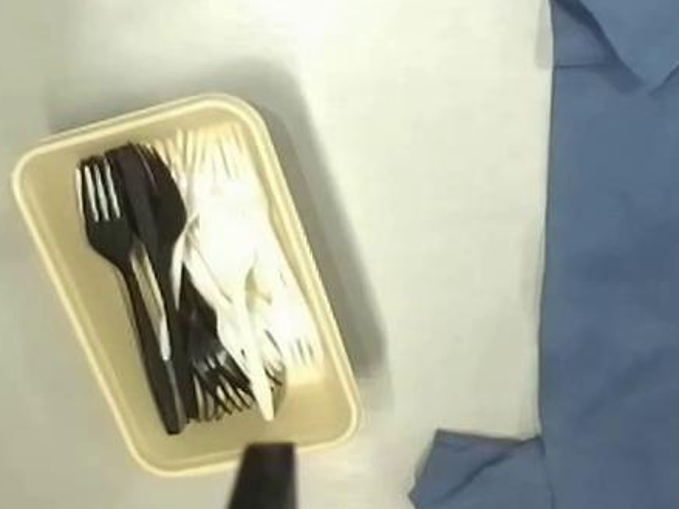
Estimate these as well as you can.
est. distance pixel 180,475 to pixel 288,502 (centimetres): 58
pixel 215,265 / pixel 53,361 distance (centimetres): 15
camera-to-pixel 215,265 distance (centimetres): 68
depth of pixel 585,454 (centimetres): 69
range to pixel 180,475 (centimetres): 70
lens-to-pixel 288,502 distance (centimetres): 14
